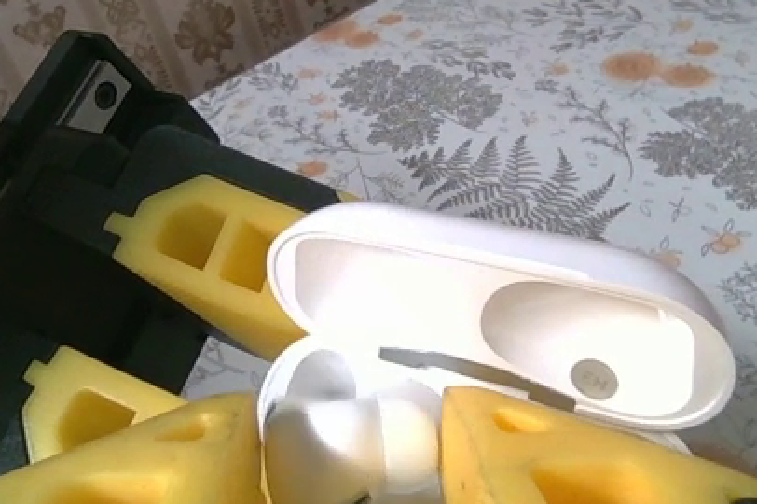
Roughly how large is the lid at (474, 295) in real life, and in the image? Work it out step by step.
True size ≈ 5.7 cm
Edges: (276, 240), (734, 369)
Size in the image = √((734 − 276)² + (369 − 240)²) = 476 px
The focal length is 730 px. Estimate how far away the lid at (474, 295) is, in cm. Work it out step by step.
Depth = focal length × true size ÷ size in the image = 730 × 5.7 ÷ 476 = 8.7 cm
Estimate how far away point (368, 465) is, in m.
0.091
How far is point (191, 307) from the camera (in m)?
0.123
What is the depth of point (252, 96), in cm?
64.7
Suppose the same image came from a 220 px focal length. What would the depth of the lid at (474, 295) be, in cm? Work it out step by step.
Depth = focal length × true size ÷ size in the image = 220 × 5.7 ÷ 476 = 2.6 cm
